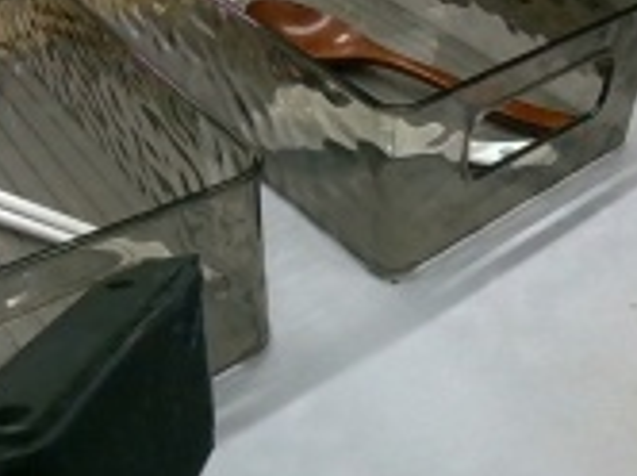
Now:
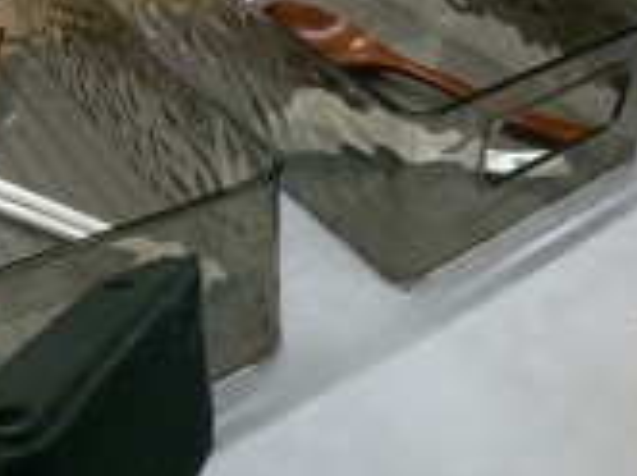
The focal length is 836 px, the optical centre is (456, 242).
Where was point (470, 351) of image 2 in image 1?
[458, 342]
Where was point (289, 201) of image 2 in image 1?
[275, 198]
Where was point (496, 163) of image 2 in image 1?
[481, 153]
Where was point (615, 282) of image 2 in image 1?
[604, 269]
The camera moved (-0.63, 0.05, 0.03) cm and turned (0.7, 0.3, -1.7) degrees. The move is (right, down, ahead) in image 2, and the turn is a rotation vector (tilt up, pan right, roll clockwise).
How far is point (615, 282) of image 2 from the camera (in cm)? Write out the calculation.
In image 1: (604, 269)
Lens distortion: small
With the camera's turn undone = (604, 269) rotated by (-0.7, -0.3, 1.7) degrees = (599, 284)
Shift in x = 599 - 615 = -16 px
Pixels from centre = 599 - 456 = 143 px
Depth = (focal length × move right - pixels from centre × move ahead) / shift = (836 × (-0.63) - 143 × 0.03) / (-16) = (-526.68 - 4.29) / (-16) = -530.97 / (-16) = 33.2 cm
